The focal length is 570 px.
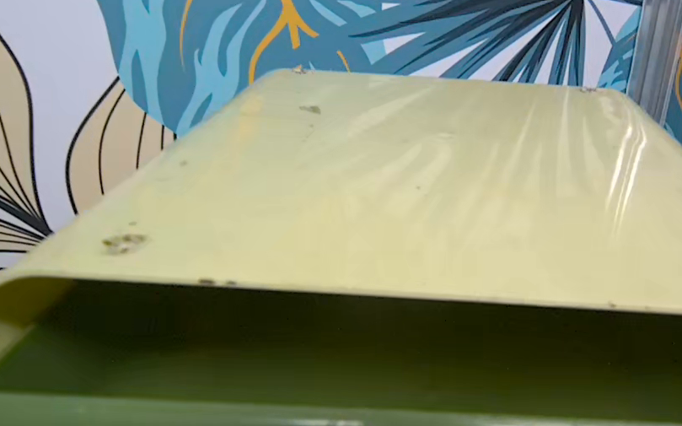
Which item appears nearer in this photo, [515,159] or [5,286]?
[5,286]

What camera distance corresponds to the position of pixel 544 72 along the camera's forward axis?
23.22 inches

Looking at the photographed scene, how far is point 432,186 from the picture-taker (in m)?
0.16

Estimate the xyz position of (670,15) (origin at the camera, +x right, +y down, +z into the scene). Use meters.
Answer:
(0.357, -0.198, 0.594)

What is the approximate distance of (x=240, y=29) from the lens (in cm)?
47.8

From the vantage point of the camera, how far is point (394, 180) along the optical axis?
165mm

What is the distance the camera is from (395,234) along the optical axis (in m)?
0.14

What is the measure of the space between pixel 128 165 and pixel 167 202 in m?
0.35

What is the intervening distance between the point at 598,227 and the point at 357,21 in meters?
0.41

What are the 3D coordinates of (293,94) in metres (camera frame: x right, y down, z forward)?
(-0.017, -0.043, 0.244)

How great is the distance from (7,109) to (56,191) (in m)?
0.06

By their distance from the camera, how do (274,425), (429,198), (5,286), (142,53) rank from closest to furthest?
(274,425)
(5,286)
(429,198)
(142,53)

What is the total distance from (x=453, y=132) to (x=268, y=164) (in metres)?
0.07

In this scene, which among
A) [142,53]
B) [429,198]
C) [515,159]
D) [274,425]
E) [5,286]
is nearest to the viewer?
[274,425]

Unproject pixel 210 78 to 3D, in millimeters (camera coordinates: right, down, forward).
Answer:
(-96, -94, 482)

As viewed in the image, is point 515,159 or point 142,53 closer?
point 515,159

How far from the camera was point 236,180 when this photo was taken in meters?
0.17

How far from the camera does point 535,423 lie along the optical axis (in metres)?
0.08

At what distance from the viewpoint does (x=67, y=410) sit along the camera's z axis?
0.298 ft

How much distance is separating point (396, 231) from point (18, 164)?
39.7 cm

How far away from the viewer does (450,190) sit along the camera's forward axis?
0.16 m

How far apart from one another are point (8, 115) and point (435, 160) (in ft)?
1.20
